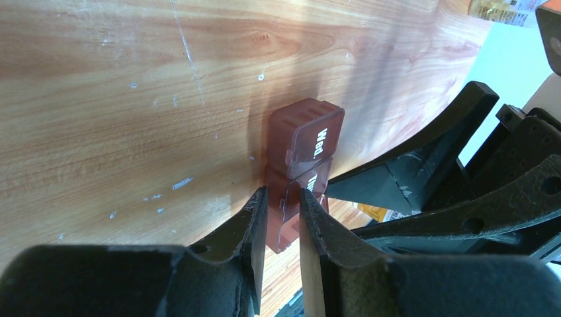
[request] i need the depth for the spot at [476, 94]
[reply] The camera is 0.166 m from the spot at [476, 94].
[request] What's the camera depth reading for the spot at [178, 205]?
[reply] Somewhere near 0.118 m.
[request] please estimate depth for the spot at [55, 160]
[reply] It's about 0.076 m away.
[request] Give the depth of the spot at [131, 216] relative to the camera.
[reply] The spot at [131, 216] sits about 0.103 m away.
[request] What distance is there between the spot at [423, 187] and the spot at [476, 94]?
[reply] Best guess: 0.069 m.
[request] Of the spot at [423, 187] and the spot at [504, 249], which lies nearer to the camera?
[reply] Should be the spot at [504, 249].
